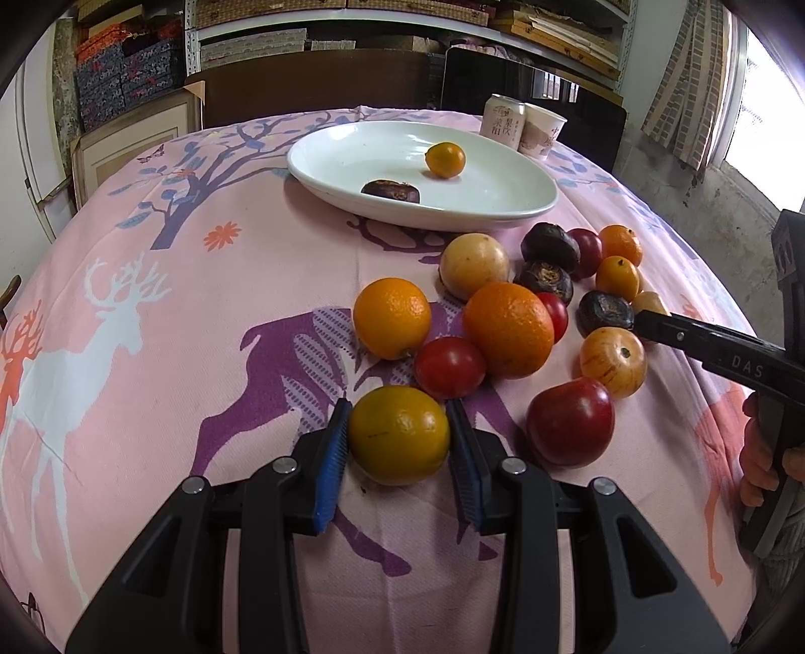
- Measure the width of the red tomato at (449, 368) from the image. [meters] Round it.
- About 0.03 m
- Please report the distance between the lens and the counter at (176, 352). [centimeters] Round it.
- About 14 cm
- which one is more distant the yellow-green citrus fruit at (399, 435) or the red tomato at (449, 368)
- The red tomato
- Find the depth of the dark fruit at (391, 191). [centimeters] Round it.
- About 20 cm
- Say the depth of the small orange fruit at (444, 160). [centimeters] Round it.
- About 26 cm
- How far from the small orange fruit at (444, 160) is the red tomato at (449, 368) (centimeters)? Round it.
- About 23 cm
